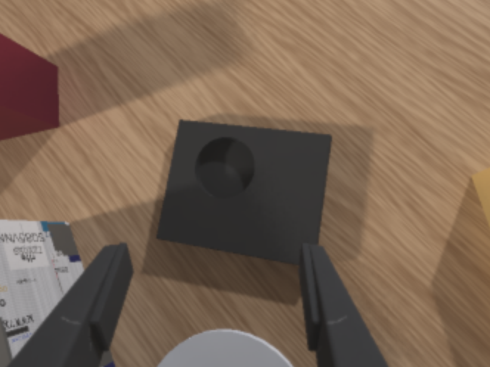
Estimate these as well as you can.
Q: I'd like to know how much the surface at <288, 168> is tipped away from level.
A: 0 degrees
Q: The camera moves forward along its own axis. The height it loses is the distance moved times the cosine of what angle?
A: 16 degrees
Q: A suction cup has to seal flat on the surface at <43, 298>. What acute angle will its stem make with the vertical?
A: 90 degrees
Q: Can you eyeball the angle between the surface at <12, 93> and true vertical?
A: 0 degrees
